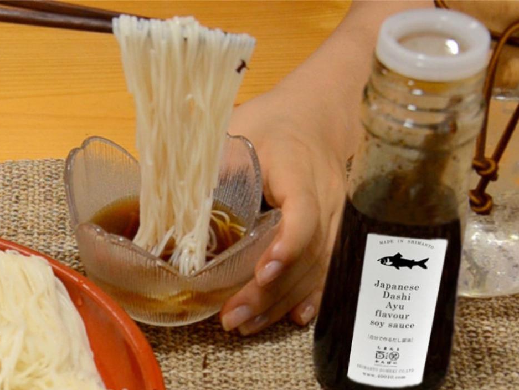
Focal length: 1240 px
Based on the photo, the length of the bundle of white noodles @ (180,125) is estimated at 0.12m.
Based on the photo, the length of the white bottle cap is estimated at 0.04m.
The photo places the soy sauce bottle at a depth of 0.51m.
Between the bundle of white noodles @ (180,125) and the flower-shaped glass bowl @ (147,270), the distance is 0.07m.
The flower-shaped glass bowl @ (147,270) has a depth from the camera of 0.57m.
